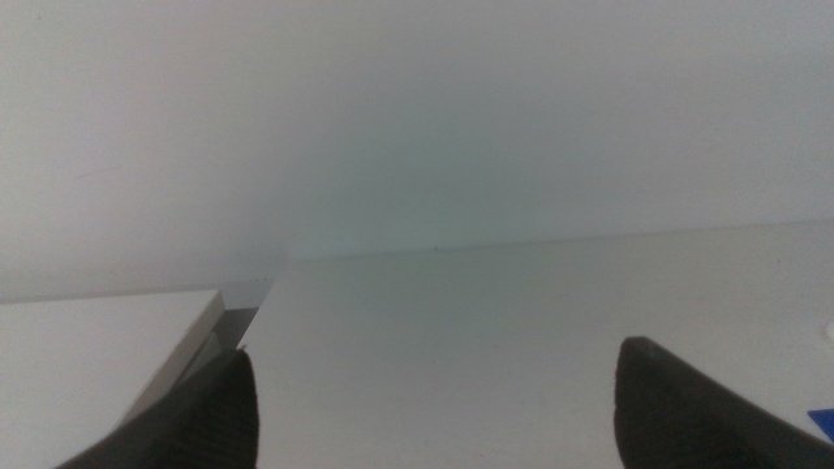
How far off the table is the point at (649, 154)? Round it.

9 centimeters.

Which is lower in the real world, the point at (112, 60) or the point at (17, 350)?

The point at (17, 350).

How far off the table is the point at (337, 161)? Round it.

11 centimeters.

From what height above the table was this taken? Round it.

27 centimeters.

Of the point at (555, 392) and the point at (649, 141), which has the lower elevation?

The point at (555, 392).

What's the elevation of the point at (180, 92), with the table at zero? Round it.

20 centimeters.

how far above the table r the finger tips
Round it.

20 centimeters.

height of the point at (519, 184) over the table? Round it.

7 centimeters.

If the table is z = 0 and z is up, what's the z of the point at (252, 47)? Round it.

24 centimeters.

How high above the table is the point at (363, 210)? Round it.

6 centimeters.

